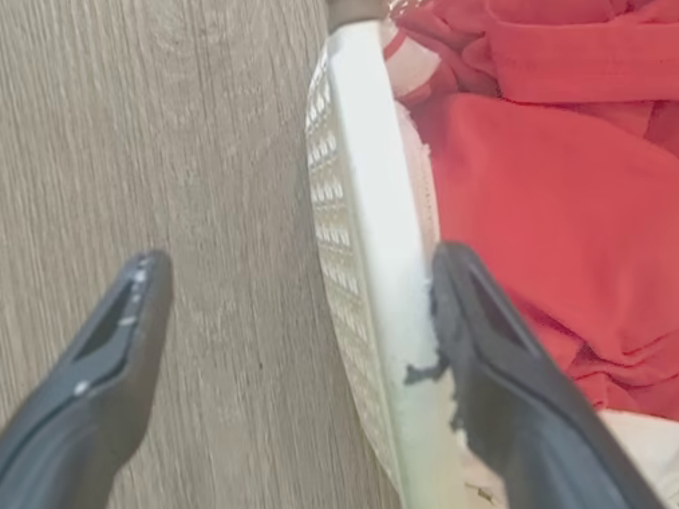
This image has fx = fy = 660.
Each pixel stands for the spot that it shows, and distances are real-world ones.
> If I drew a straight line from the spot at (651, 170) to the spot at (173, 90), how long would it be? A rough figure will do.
Approximately 0.18 m.
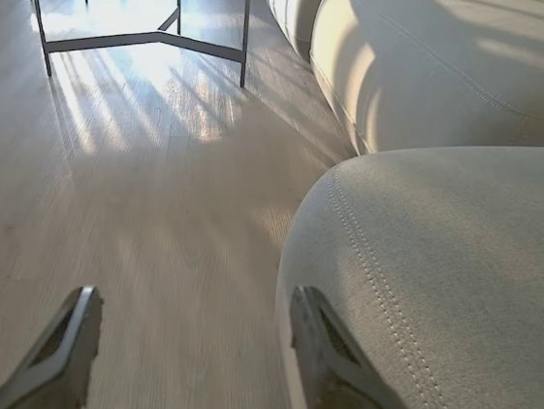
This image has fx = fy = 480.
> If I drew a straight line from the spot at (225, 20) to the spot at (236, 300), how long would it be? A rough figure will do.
Approximately 1.87 m.
